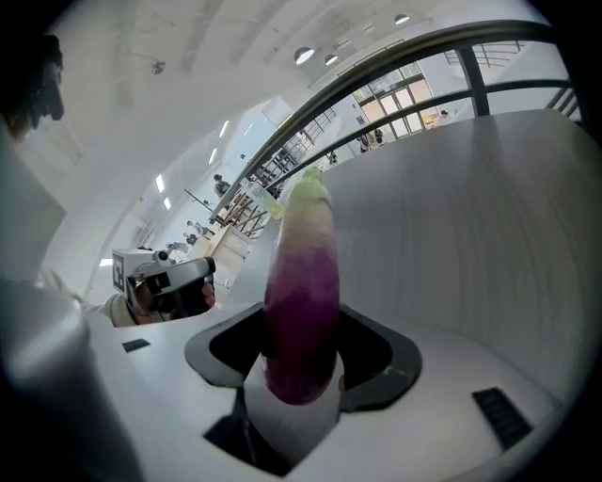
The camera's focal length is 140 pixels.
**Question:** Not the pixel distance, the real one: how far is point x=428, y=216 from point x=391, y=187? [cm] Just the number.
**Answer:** 11.7

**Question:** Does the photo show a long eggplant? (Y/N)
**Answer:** Y

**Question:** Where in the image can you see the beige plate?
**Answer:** no beige plate in view

